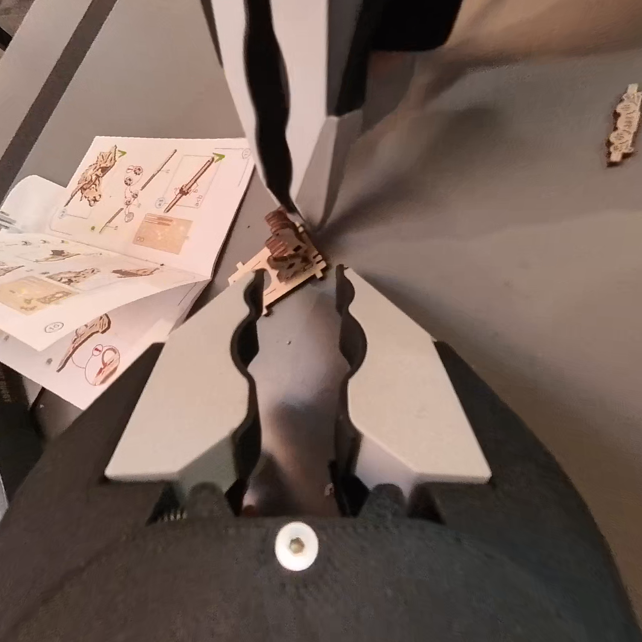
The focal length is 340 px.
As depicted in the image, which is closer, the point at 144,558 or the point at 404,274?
the point at 144,558

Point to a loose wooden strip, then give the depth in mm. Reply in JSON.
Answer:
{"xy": [626, 129], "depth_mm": 131}

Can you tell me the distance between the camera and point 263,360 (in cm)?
16.6

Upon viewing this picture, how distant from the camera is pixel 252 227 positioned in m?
0.187

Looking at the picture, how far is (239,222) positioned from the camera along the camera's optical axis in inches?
7.53

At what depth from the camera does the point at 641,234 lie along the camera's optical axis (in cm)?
12.6

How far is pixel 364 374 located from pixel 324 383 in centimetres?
7.1

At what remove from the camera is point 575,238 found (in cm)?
13.3

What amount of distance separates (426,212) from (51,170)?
311 mm

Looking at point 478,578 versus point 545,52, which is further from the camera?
point 545,52

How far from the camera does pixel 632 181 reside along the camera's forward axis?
0.131 m

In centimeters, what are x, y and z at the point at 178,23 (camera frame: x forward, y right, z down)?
(25.5, -11.3, -23.6)

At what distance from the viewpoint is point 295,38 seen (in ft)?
0.324

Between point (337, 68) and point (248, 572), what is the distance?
4.54 inches

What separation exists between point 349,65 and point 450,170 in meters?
0.079

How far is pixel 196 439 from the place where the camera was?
0.222 feet

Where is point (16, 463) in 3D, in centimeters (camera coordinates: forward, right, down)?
(18.3, -16.9, 7.8)

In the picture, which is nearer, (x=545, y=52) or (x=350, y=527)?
(x=350, y=527)
